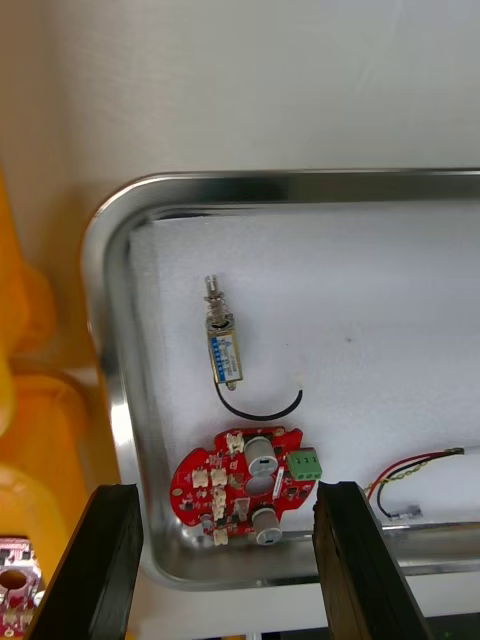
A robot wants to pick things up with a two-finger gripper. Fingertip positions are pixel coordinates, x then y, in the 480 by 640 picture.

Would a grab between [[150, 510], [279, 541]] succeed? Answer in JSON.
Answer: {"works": false, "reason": "slips"}

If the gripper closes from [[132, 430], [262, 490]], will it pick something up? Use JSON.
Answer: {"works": false, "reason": "slips"}

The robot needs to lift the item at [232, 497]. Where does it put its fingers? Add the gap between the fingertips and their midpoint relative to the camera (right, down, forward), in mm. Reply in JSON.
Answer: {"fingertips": [[173, 450], [291, 508]], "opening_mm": 90, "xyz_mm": [3, 104, 237]}

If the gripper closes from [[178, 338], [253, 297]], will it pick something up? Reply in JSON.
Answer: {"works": true}

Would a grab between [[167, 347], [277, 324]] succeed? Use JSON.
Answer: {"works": true}

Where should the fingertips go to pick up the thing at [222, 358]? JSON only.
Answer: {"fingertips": [[185, 336], [257, 324]]}

